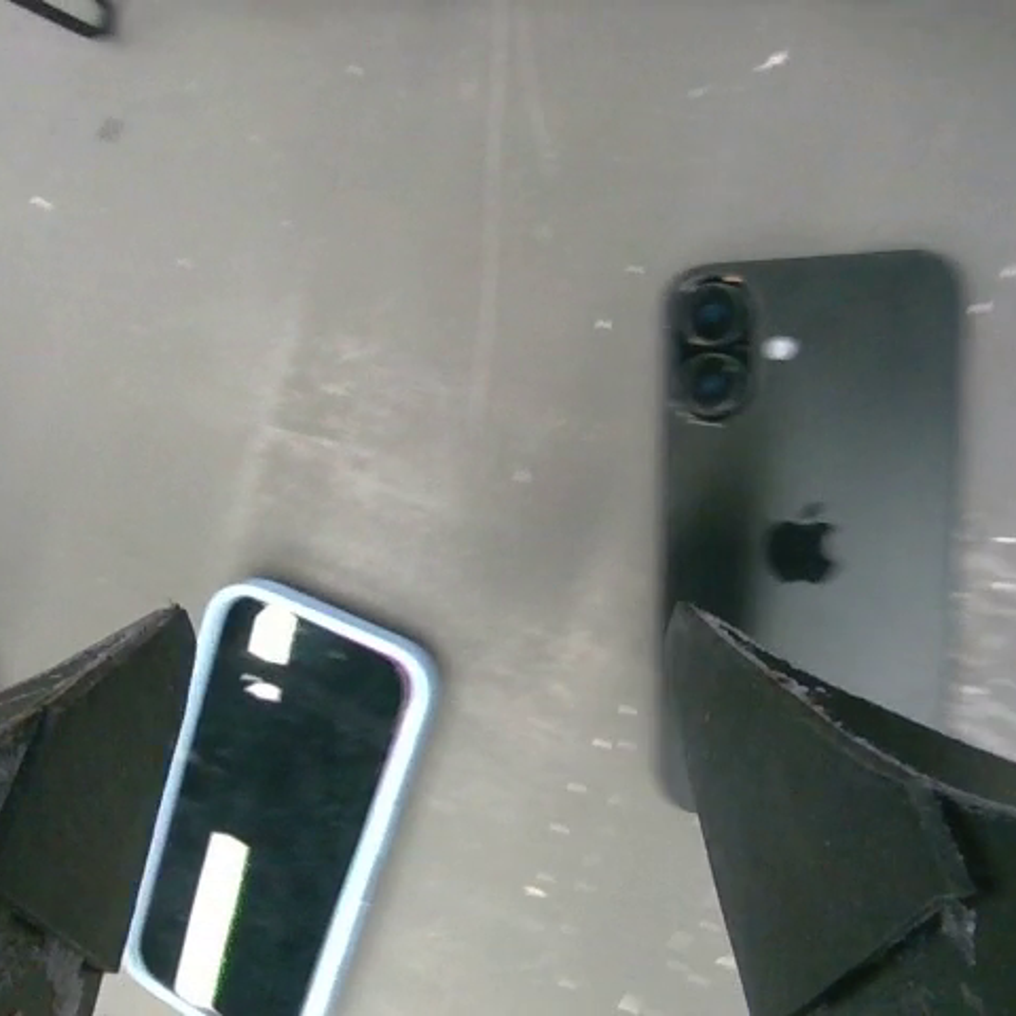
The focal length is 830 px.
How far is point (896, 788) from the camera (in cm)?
7.6
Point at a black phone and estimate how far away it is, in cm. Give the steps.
Pixel: (815, 369)
Opposite edges: (665, 486), (957, 486)
Size in the image = 957 − 665 = 292 px
Physical size ≈ 7.0 cm
Depth = focal length × physical size / size in the image = 830 × 7.0 / 292 = 19.9 cm
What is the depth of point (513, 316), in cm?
23.7
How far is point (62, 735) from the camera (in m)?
0.098
